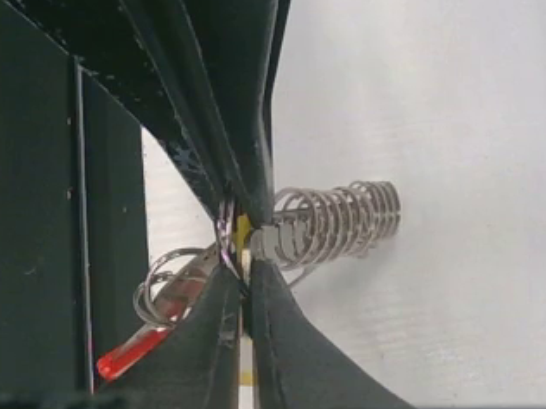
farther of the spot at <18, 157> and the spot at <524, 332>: the spot at <18, 157>
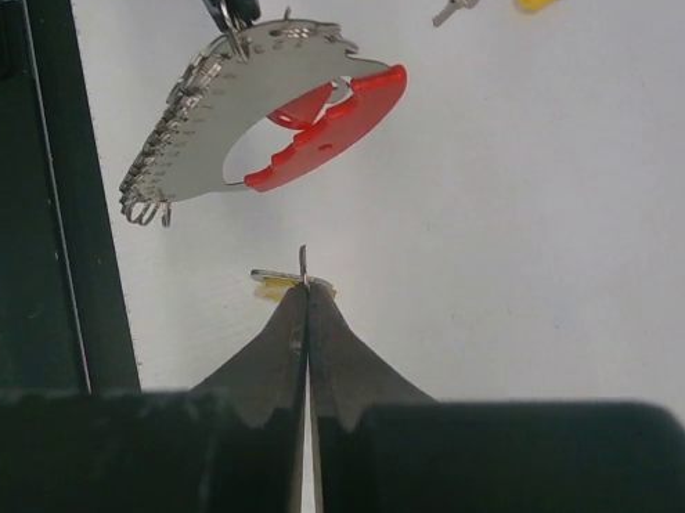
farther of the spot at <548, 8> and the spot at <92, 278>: the spot at <548, 8>
